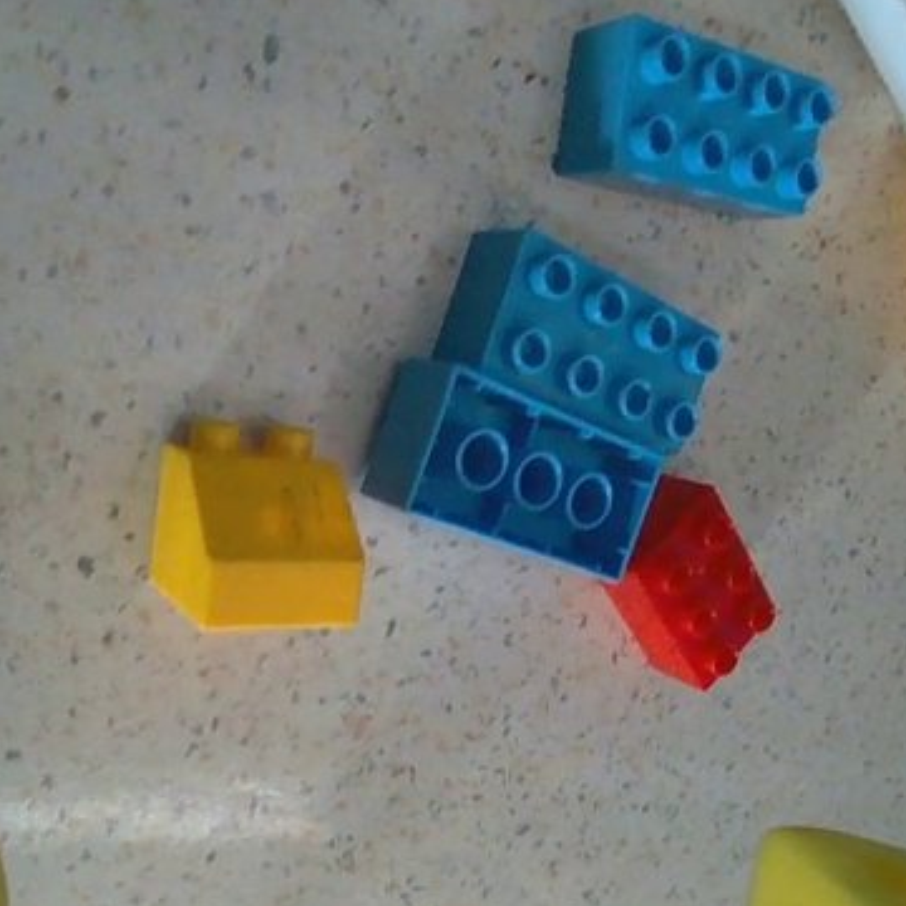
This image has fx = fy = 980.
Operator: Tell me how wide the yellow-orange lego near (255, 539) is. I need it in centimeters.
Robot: 3.8 centimeters
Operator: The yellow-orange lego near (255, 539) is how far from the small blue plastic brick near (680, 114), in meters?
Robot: Somewhere around 0.133 meters.
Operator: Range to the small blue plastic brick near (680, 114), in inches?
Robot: Its depth is about 8.4 inches.
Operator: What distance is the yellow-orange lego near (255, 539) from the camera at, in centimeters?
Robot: Maybe 17.5 centimeters.
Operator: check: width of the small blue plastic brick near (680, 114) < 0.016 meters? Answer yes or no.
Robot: No
